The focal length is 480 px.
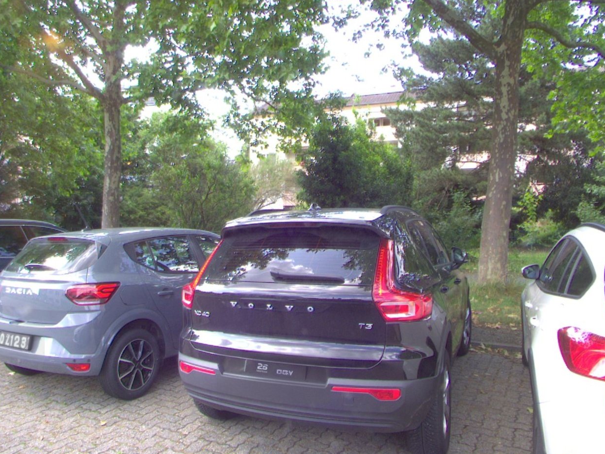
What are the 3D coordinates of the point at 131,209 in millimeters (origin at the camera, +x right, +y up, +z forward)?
(-12159, 1179, 33443)

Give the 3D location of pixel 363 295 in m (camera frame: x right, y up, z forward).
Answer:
(0.33, -0.35, 2.62)

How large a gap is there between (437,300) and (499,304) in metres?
5.68

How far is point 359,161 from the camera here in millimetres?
14928

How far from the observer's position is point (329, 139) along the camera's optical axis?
1558 cm

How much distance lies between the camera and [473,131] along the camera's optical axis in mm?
26487

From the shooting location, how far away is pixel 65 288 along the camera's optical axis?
3877mm

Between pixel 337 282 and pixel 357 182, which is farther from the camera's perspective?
pixel 357 182

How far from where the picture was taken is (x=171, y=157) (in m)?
34.9

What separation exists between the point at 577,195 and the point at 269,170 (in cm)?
1688

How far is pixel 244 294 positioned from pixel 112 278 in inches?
68.4

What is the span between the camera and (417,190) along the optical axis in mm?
15688

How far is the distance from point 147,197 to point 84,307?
31083 millimetres

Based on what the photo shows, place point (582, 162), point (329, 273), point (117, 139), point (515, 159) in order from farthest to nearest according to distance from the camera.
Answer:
point (582, 162) > point (117, 139) > point (515, 159) > point (329, 273)

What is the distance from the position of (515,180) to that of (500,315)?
2.59m

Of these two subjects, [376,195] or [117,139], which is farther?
[376,195]

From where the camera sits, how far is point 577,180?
946 inches

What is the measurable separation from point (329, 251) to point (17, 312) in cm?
296

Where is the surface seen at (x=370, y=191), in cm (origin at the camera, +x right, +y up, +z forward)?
(219, 111, 1606)

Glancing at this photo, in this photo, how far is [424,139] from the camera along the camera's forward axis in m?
23.9

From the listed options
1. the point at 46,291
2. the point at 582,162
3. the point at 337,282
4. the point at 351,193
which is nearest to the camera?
the point at 337,282

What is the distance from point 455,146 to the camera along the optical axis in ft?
76.9

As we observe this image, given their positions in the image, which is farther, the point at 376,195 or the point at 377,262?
the point at 376,195
